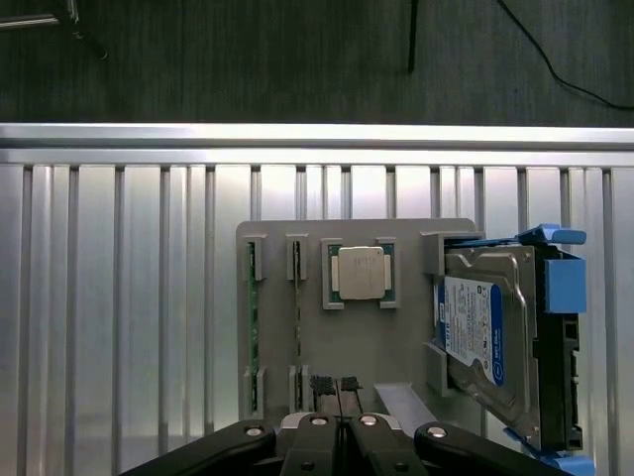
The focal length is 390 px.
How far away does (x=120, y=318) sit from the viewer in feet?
1.102

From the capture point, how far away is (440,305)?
314 millimetres

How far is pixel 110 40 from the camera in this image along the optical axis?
3.927 ft

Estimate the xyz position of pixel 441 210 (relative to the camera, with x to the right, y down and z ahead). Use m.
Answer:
(0.111, -0.028, 0.347)

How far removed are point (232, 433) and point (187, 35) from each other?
1363mm

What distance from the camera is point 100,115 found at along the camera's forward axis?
1.179 metres

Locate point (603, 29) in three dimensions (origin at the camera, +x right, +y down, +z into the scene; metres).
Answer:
(0.956, -0.709, 1.284)

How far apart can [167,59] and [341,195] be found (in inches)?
43.71

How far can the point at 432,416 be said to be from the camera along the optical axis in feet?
0.885

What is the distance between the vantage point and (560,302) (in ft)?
0.607

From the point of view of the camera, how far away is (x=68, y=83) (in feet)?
3.875

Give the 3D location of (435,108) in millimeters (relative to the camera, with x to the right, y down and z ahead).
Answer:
(378, -425, 1231)

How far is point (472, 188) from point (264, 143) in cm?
19.1

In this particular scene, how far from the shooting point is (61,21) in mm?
1023

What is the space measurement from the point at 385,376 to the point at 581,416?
0.184 meters

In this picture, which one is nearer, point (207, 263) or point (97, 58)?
point (207, 263)

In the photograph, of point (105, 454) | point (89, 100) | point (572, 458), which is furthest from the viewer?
point (89, 100)

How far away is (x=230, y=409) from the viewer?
1.093ft

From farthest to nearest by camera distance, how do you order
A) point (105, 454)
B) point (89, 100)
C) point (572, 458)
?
point (89, 100)
point (105, 454)
point (572, 458)

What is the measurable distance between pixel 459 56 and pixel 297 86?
1.747ft

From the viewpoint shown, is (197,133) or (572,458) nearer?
(572,458)

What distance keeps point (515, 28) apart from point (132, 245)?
4.661ft
